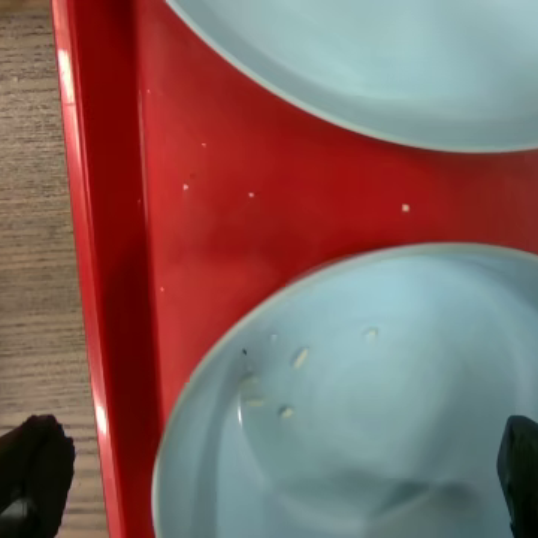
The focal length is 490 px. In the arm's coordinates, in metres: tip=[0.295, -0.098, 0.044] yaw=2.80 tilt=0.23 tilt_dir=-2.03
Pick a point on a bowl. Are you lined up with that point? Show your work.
Bowl: at (353, 395)
Spot straight below the gripper: (278, 347)
Error right in the picture ≈ 0.023 m
Error up in the picture ≈ -0.017 m
Picture right, in the arm's axes = (cos(yaw), sin(yaw)) = (cos(2.80), sin(2.80)) = (-0.942, 0.335)
Picture up, in the arm's axes = (-sin(yaw), cos(yaw)) = (-0.335, -0.942)
Move = error right · picture right + error up · picture up = 0.023 · (-0.942, 0.335) + (-0.017) · (-0.335, -0.942) = (-0.016, 0.024) m
Goal = tip + move = (0.295, -0.098) + (-0.016, 0.024) = (0.279, -0.074) m
Length of the move = √((-0.016)² + 0.024²) = 0.029 m
Lined up (within 0.02 m)? 0.029 ≥ 0.02, so no
